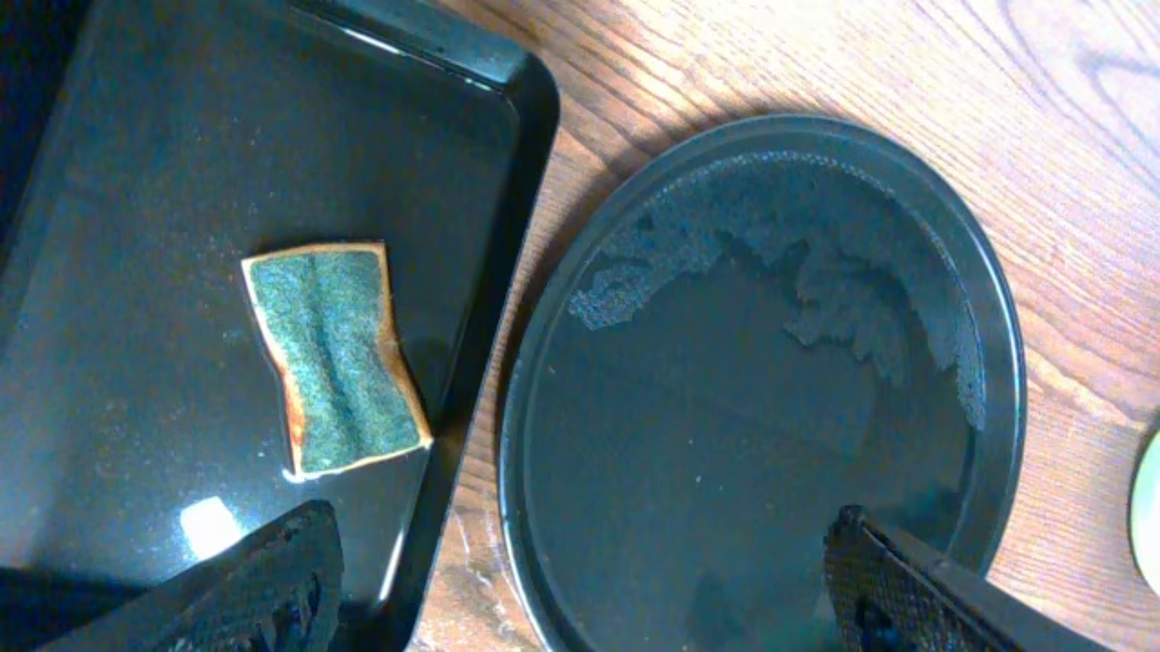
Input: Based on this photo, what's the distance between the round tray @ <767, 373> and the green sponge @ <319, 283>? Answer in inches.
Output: Straight line: 9.5 in.
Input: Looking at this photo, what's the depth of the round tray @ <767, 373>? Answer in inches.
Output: It's about 13.5 in away.
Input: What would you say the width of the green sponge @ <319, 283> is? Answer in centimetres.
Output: Close to 4.8 cm.
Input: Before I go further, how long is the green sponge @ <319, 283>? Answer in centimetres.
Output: 9.3 cm.
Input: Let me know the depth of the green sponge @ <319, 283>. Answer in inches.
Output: The depth is 9.3 in.
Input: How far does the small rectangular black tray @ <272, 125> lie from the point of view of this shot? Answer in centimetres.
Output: 24.6 cm.
